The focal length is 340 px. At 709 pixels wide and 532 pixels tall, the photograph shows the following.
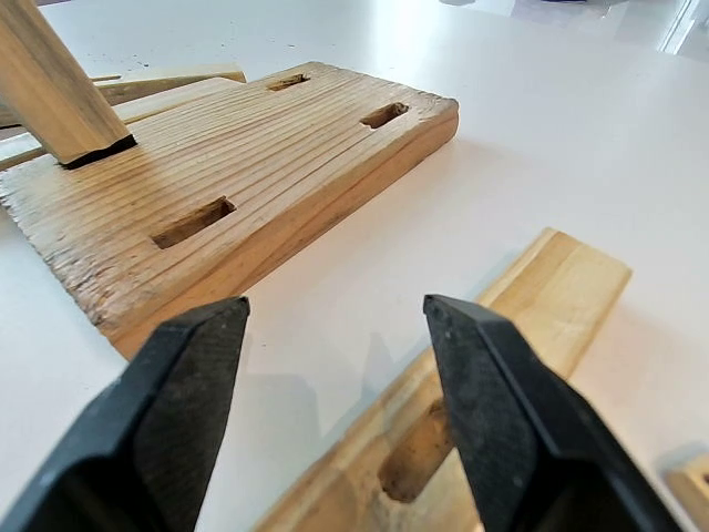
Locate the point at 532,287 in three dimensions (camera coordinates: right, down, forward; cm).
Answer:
(6.6, 0.1, 12.2)

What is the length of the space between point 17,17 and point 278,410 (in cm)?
17.7

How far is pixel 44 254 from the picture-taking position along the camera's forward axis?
12.3cm

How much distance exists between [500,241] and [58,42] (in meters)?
0.212

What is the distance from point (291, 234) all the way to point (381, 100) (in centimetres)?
12.1

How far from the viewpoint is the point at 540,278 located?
0.124 meters

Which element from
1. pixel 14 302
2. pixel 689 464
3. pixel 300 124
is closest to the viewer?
pixel 689 464

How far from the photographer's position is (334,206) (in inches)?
6.45

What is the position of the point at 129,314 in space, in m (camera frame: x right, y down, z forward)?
(-0.071, 0.009, 0.109)

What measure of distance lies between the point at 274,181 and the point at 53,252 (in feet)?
0.288

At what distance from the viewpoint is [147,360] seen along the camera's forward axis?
0.063 metres

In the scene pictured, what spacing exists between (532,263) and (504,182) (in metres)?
0.088

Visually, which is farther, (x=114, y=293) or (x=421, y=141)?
(x=421, y=141)

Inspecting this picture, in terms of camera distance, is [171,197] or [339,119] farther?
[339,119]

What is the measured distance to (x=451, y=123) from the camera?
0.215 metres

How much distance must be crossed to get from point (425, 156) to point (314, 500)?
19.7 centimetres

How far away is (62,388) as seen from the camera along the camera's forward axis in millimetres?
115

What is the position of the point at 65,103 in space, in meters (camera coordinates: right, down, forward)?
(-0.125, -0.080, 0.146)

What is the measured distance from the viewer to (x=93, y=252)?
0.123 meters

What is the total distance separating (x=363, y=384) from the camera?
0.118 metres

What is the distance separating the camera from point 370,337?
0.130 metres

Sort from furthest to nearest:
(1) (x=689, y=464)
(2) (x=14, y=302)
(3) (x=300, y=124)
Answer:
(3) (x=300, y=124) → (2) (x=14, y=302) → (1) (x=689, y=464)

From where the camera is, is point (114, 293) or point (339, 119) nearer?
point (114, 293)
